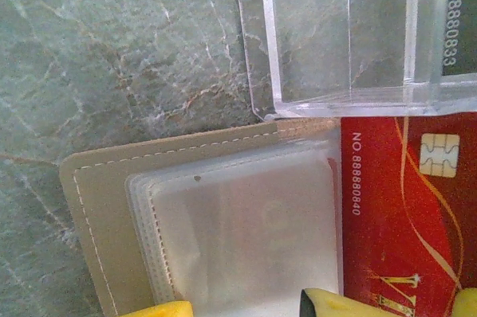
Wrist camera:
If arms enter from the left and right edges of the photo and the nearer arm always does the grasp, should the left arm take the dark card at pixel column 472, row 33?
No.
Seen through the front of a slide of this image, which side holds the dark card at pixel column 472, row 33, left or right?
Right.
Panning which way, right or left, would carry the red credit card at pixel column 404, row 228 out of view before it ever reaches the centre?
Left.
Would the red credit card at pixel column 404, row 228 mostly fit inside a crop of the image's left half?
No.
